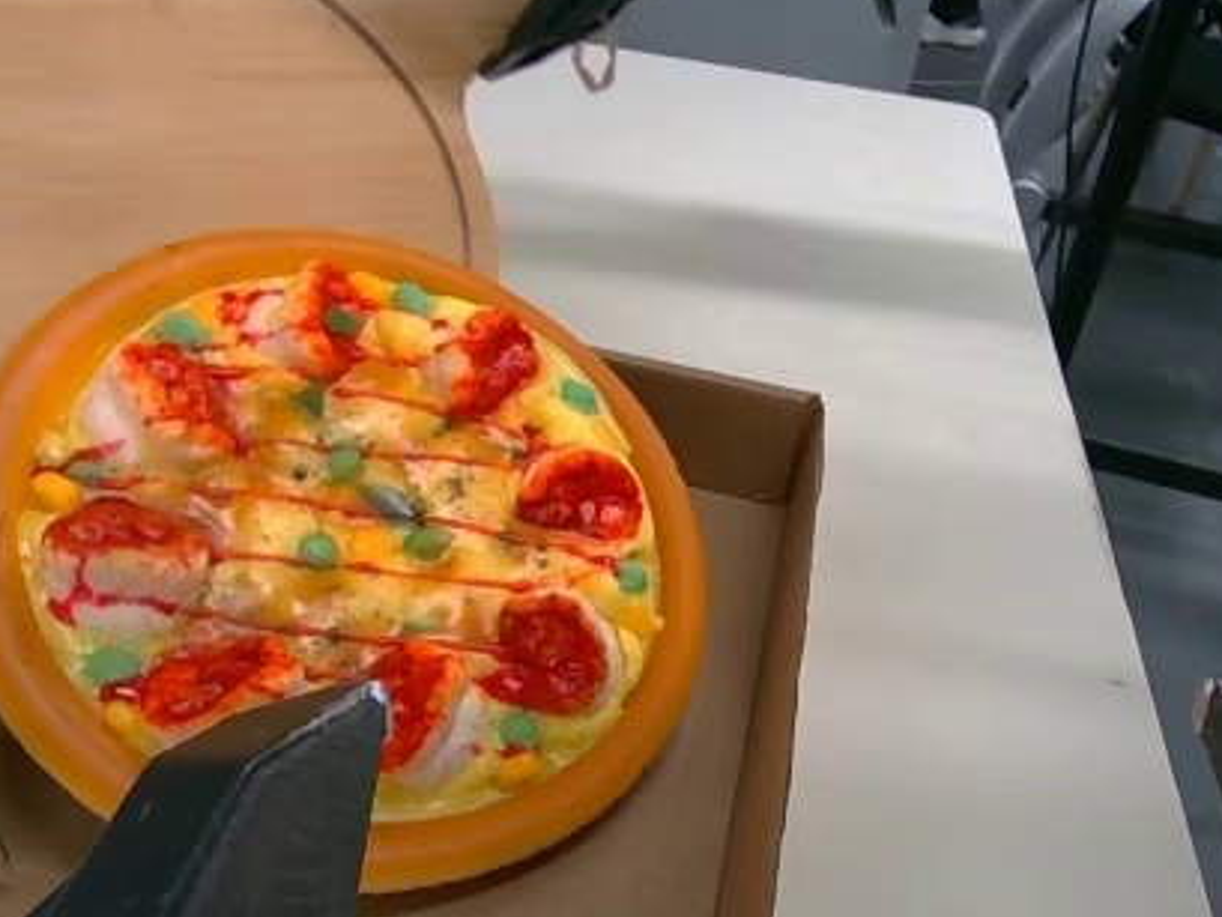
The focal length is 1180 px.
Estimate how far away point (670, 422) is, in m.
0.37
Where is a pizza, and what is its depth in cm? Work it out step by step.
Pixel: (336, 473)
Edges: (37, 450), (662, 624)
Size in pixels = sqrt((662 - 37)^2 + (624 - 450)^2) = 649 px
Actual size: about 14.4 cm
Depth = focal length * actual size / size in pixels = 1180 * 14.4 / 649 = 26.2 cm
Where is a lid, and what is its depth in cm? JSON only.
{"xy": [4, 91], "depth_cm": 29.4}
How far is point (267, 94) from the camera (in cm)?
32.9
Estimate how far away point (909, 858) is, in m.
0.29
